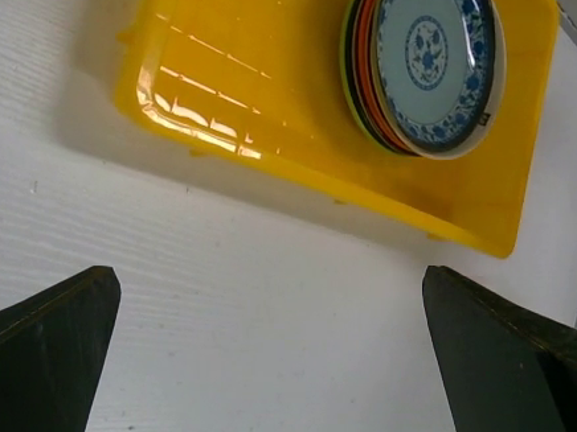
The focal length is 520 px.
(1) Using depth, how far is the spot at pixel <12, 266> from the blue patterned plate at <433, 41>?
A: 26.5 in
B: 6.0 in
C: 12.6 in
Solution: C
(2) At what distance from the camera does the spot at pixel <12, 266> appear?
A: 5.7 in
B: 10.2 in
Solution: B
(3) closer to camera: the blue patterned plate at <433, 41> or the spot at pixel <136, 239>?
A: the blue patterned plate at <433, 41>
B: the spot at pixel <136, 239>
Solution: B
(4) Estimate the real-world distance between the spot at pixel <454, 197> and the spot at pixel <136, 239>.
A: 24.1 in
B: 12.4 in
Solution: B
(5) From the camera, how far is the spot at pixel <286, 423>?
A: 9.0 in
B: 15.2 in
Solution: B
(6) whats closer to the camera the spot at pixel <72, 20> or the spot at pixel <454, 197>
A: the spot at pixel <72, 20>
B: the spot at pixel <454, 197>
Solution: A
(7) What distance is the spot at pixel <515, 361> from the camera at?
A: 7.1 in
B: 5.0 in
C: 3.6 in
Solution: C
(8) Any idea how far the spot at pixel <286, 423> is from the spot at pixel <515, 361>?
A: 7.6 in
B: 12.8 in
Solution: B
